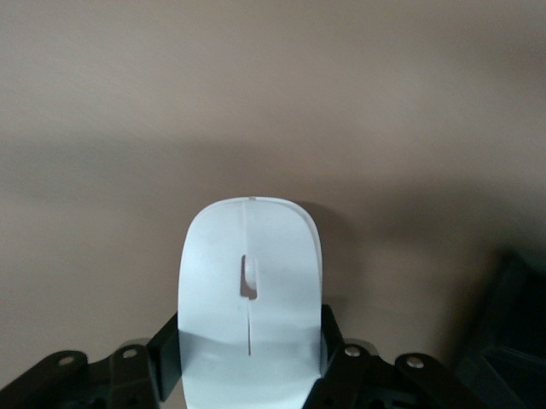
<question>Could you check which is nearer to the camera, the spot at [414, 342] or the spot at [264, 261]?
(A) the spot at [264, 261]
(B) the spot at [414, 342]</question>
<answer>A</answer>
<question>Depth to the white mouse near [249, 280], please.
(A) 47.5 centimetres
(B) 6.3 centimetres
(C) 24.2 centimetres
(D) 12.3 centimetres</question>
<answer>D</answer>
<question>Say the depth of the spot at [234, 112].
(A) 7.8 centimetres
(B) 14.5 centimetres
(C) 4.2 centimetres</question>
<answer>B</answer>
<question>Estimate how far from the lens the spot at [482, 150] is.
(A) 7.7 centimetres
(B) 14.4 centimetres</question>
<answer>B</answer>
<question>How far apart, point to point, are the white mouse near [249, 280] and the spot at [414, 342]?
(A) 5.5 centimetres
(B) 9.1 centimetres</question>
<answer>B</answer>
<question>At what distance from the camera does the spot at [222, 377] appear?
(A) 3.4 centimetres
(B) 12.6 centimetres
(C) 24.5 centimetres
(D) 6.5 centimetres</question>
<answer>B</answer>
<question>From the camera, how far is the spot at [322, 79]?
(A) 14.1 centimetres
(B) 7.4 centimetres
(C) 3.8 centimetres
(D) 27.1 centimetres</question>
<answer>A</answer>
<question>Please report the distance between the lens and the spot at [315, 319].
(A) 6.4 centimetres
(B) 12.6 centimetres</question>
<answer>B</answer>
